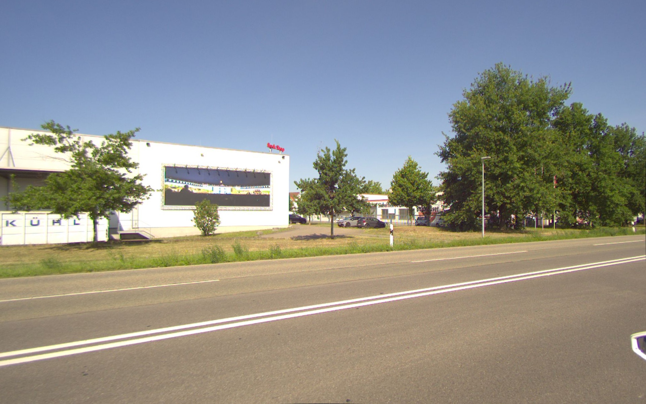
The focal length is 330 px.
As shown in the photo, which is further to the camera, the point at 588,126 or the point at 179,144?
the point at 588,126

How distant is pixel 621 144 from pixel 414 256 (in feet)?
177

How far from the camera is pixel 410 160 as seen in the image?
3562cm

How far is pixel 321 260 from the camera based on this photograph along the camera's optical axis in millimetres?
10383

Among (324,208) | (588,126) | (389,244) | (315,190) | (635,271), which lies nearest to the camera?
(635,271)

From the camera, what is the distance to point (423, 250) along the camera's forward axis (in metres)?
13.0

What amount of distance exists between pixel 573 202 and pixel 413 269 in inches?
1587

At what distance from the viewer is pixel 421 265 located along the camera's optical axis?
8.84 metres

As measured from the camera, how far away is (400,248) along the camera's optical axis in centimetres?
1365

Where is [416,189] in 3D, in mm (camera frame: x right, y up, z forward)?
(9448, 1511, 34426)

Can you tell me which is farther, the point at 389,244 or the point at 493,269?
the point at 389,244

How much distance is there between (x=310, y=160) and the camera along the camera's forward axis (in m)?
23.6

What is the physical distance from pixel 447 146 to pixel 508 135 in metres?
5.70

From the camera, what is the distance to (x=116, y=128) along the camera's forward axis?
16305 mm

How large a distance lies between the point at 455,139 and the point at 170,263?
31478 mm

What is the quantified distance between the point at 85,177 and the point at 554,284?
18.7 m

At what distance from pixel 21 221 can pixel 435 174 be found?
35648mm

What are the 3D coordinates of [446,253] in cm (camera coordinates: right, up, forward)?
(437, -169, 1194)

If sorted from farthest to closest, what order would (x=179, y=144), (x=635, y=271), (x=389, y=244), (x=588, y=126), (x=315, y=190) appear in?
(x=588, y=126), (x=179, y=144), (x=315, y=190), (x=389, y=244), (x=635, y=271)

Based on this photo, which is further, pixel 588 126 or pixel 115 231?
pixel 588 126

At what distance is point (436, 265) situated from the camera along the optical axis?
8961 mm

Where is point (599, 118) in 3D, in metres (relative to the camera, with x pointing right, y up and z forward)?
(30.83, 9.30, 37.30)

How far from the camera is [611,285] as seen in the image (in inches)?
256
